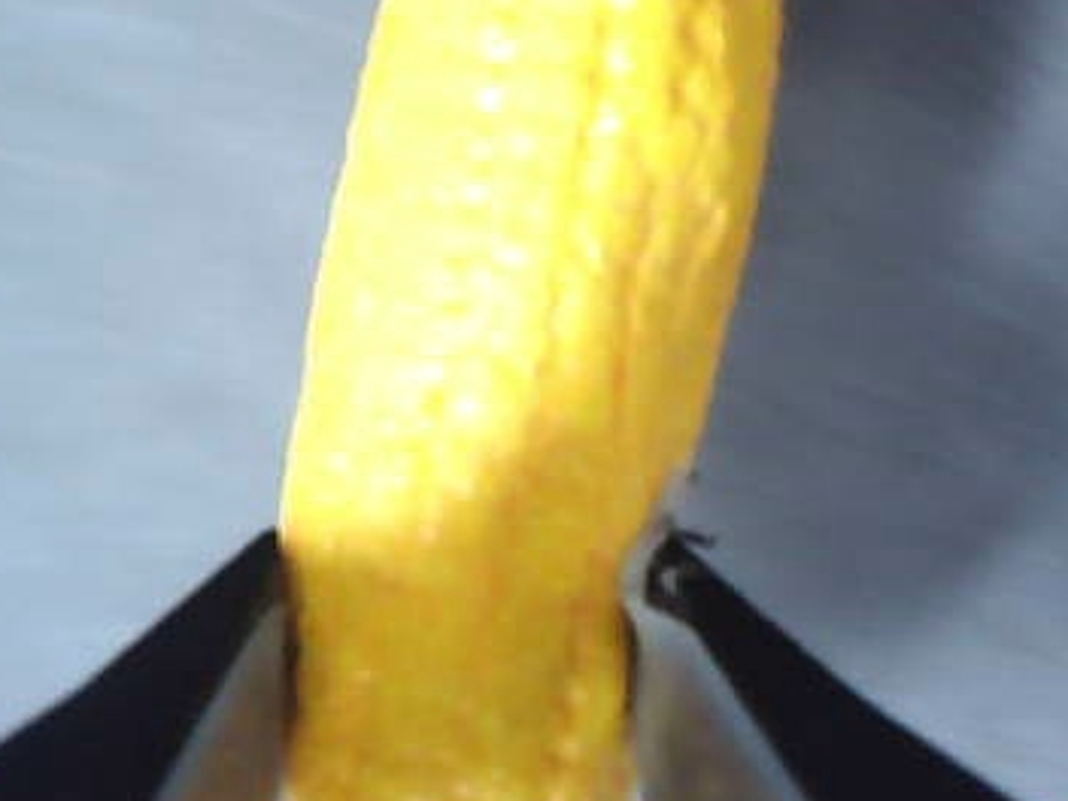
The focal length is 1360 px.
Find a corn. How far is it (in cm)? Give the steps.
Location: (535, 310)
Edge pixels: (314, 289), (715, 370)
Size in the image = √((715 − 314)² + (370 − 289)²) = 409 px
True size ≈ 3.5 cm
Distance from the camera = focal length × true size / size in the image = 1360 × 3.5 / 409 = 11.6 cm
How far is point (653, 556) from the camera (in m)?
0.118
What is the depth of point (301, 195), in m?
0.221
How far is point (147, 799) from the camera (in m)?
0.083
